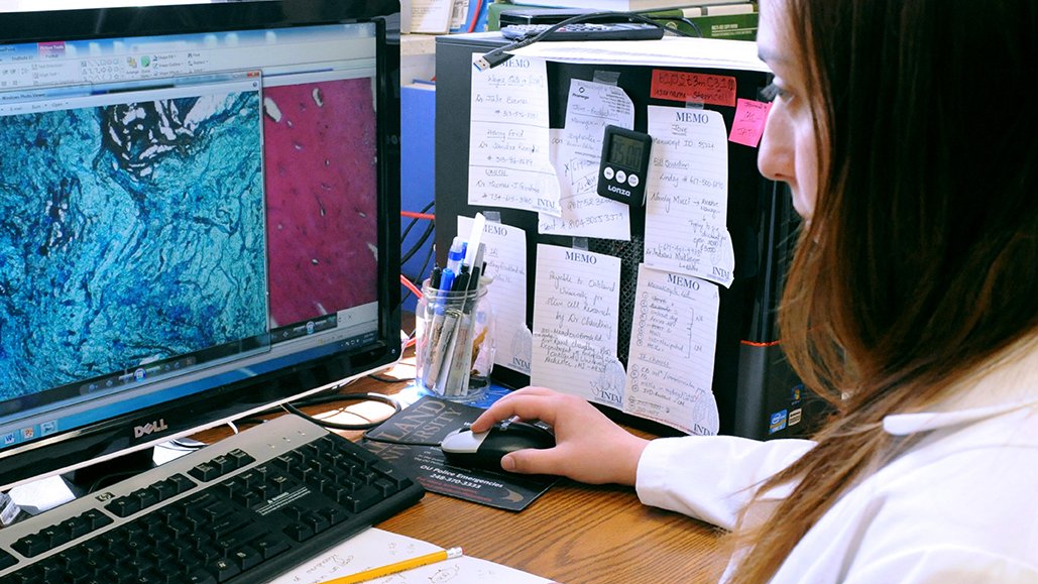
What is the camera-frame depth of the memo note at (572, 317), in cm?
131.2
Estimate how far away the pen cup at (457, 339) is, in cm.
130.3
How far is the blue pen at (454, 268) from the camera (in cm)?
130.3
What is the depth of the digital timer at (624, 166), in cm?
122.8
